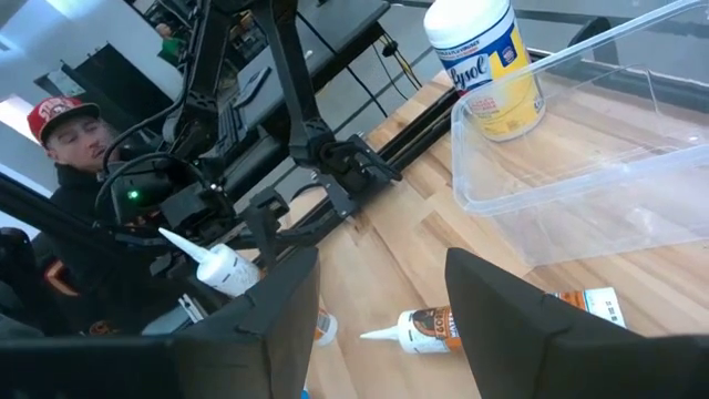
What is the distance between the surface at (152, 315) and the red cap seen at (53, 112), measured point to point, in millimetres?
691 mm
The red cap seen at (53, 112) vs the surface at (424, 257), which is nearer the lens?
the surface at (424, 257)
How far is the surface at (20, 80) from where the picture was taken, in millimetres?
4419 mm
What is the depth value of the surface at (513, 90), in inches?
17.7 in
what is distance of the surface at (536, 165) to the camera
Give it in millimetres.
497 mm
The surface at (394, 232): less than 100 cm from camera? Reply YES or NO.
YES
